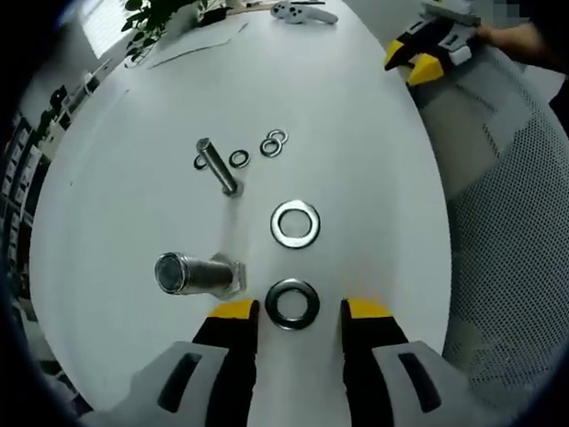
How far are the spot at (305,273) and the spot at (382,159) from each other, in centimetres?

Around 12.0 centimetres.

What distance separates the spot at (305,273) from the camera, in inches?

Around 5.1 inches.

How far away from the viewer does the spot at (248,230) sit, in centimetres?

Around 14.3 centimetres.

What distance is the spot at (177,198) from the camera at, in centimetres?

Around 15.8 centimetres.

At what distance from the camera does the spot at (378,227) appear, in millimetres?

Around 136 millimetres.

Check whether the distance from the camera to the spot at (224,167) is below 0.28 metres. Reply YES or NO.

YES.

